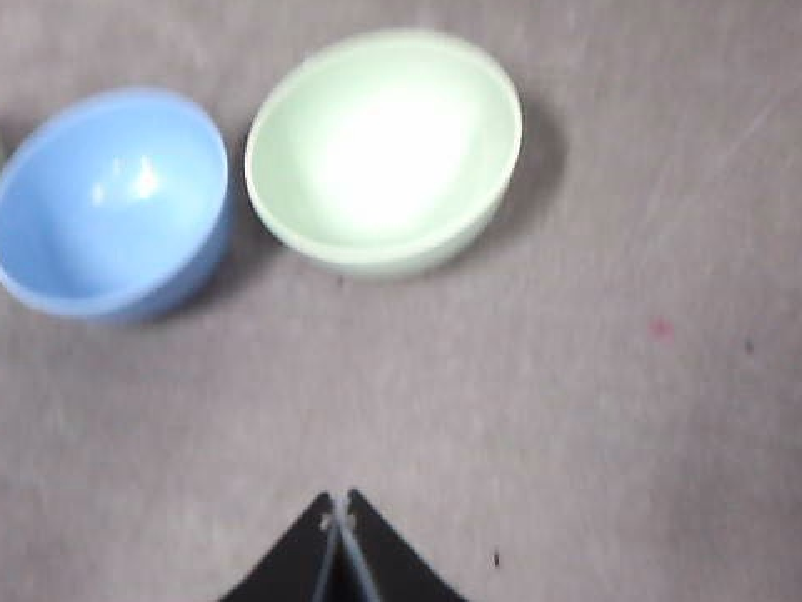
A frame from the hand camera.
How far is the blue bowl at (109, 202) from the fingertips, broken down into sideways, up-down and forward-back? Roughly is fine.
136 millimeters to the left / 1 millimeter up / 335 millimeters forward
